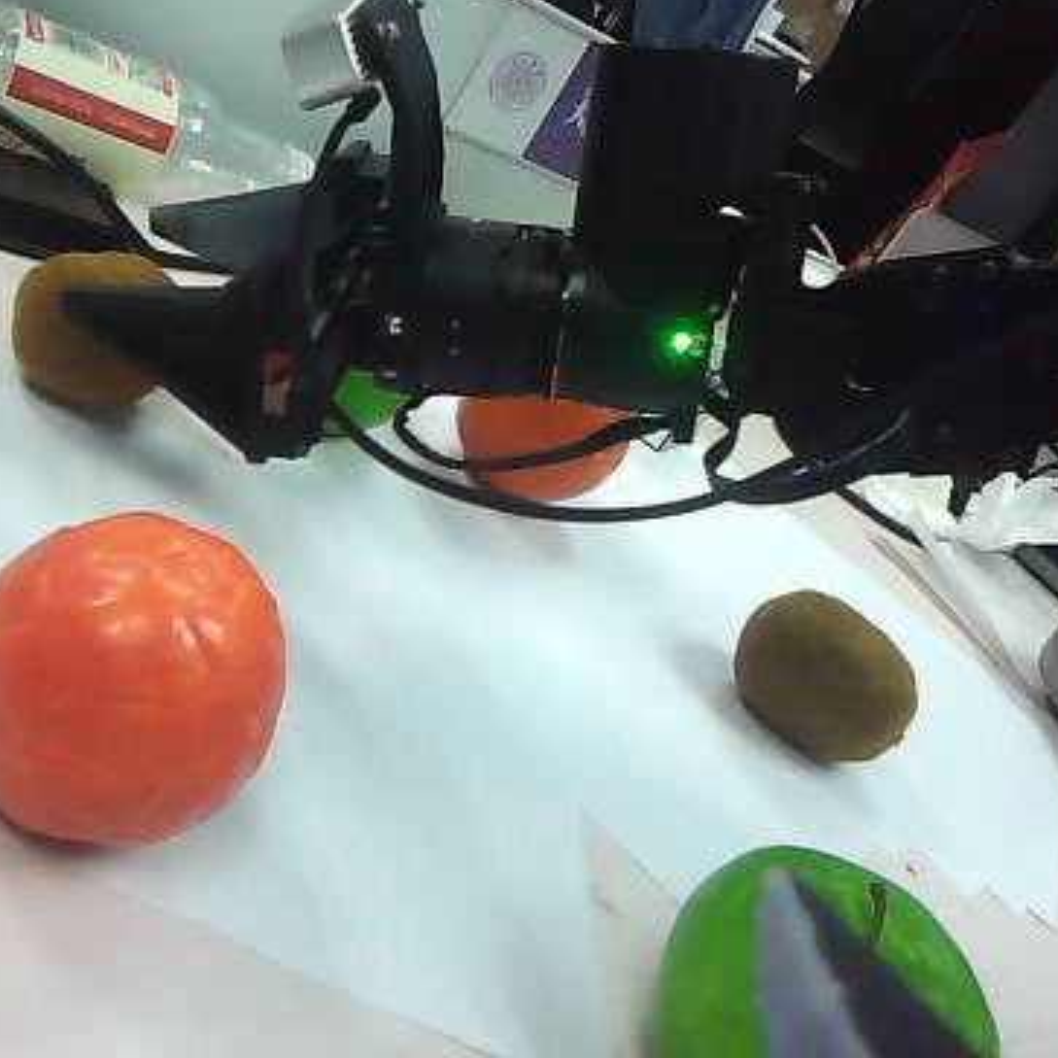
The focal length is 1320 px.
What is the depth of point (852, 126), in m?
1.141
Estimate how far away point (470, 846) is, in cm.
38.5
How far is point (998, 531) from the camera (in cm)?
86.1
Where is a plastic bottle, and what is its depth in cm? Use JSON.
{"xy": [147, 126], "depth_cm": 63.7}
